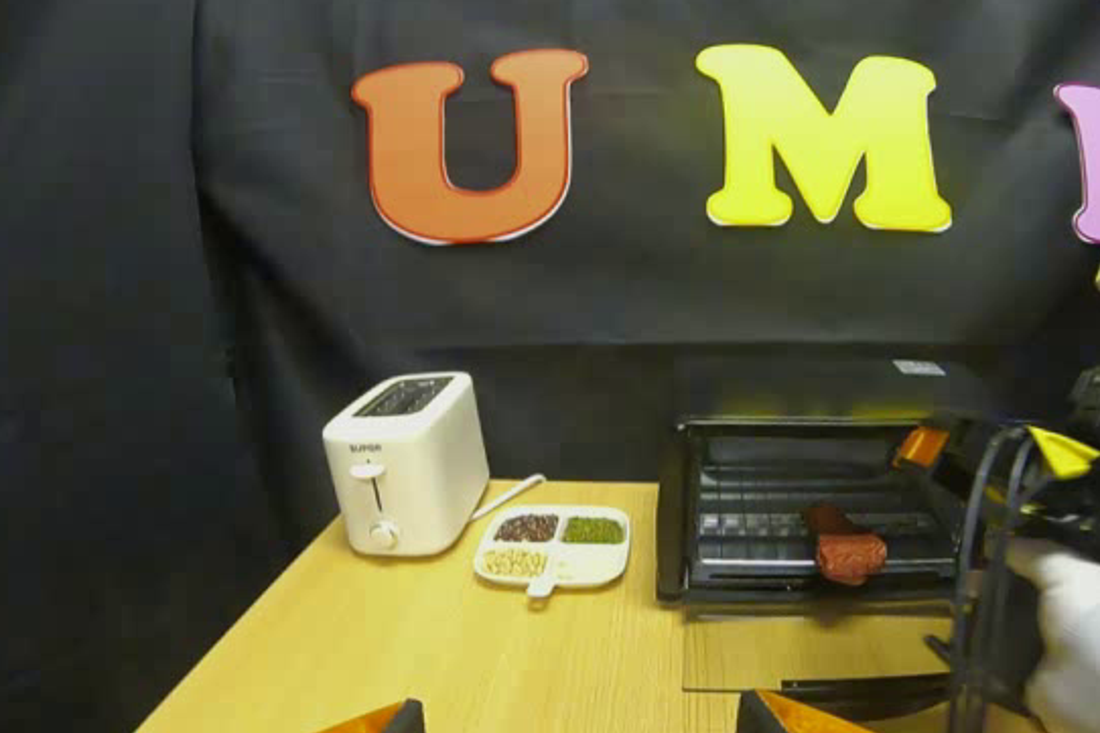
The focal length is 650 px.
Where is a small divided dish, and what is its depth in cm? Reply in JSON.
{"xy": [553, 545], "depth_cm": 64.8}
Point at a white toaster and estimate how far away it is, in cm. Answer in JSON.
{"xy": [406, 433], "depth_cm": 58.4}
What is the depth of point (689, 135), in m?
0.699
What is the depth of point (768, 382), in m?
0.568
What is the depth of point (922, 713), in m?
0.393
